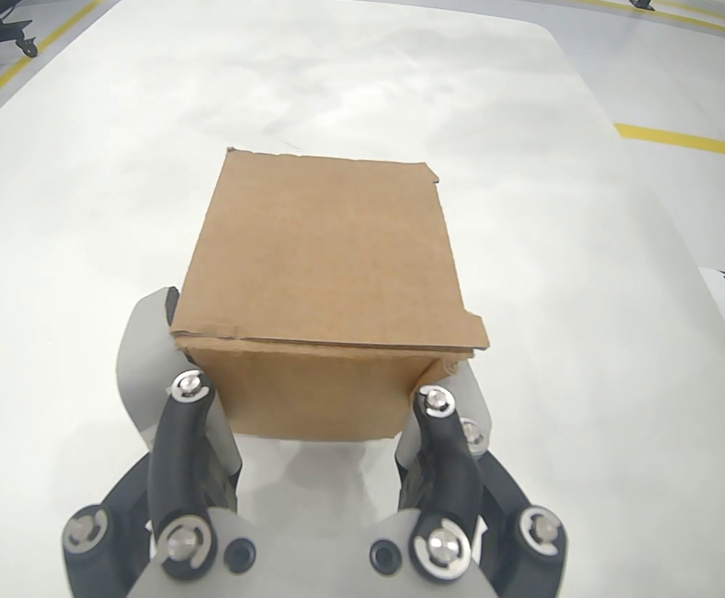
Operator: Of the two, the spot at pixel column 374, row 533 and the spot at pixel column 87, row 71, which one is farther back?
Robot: the spot at pixel column 87, row 71
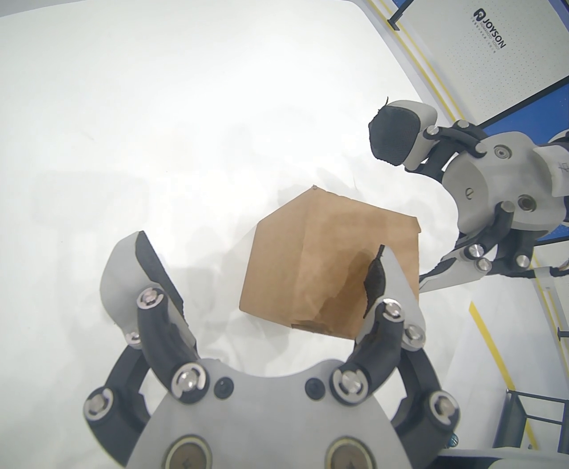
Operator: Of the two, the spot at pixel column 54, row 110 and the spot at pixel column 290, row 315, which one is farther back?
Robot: the spot at pixel column 54, row 110
